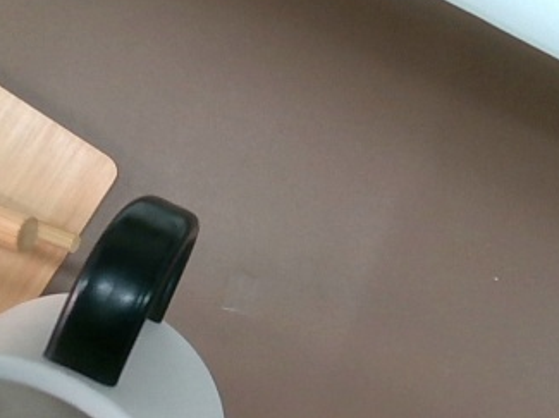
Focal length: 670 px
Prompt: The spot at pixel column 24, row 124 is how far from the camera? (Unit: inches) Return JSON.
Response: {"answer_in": 18.6}

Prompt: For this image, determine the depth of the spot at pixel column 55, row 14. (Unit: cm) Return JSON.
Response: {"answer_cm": 48.8}

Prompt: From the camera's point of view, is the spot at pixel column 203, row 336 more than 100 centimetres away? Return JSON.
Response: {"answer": false}

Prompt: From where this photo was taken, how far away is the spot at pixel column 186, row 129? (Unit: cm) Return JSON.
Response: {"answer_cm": 50.6}

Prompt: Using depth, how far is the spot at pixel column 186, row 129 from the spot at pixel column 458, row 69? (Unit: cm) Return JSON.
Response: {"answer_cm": 23.1}

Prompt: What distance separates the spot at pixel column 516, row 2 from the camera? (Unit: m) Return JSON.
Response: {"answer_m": 0.587}

